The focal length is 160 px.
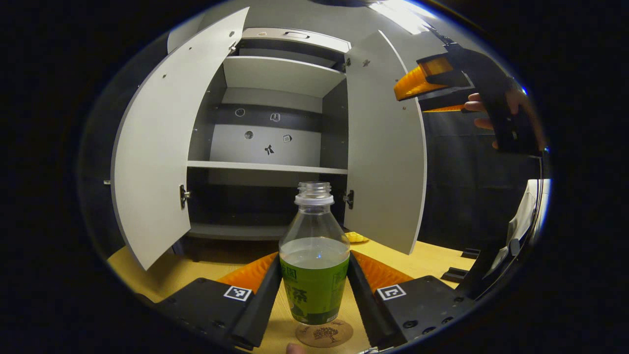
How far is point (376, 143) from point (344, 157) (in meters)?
0.177

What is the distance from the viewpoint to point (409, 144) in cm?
26.4

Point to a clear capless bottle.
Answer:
[314,255]

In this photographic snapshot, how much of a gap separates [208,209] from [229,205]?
3.73 inches

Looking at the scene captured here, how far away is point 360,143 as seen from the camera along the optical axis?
16.56 inches

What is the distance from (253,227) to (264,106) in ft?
1.946

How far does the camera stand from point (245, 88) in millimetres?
595

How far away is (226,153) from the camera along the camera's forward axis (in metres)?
0.592

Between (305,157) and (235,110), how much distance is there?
42.3cm

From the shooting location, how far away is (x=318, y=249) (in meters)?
0.108

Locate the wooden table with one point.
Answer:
[148,268]

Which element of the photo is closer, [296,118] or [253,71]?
[253,71]

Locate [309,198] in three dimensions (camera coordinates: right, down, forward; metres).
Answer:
(-0.003, 0.017, 0.122)

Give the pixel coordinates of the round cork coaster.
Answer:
(324, 334)

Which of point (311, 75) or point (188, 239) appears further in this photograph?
point (311, 75)

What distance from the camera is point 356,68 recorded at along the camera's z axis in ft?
1.344

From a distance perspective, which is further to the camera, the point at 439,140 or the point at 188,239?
the point at 439,140

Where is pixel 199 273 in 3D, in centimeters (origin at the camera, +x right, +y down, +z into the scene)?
(-31.7, 29.5, 27.0)

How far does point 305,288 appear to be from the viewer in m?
0.100

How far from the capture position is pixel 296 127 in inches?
27.95
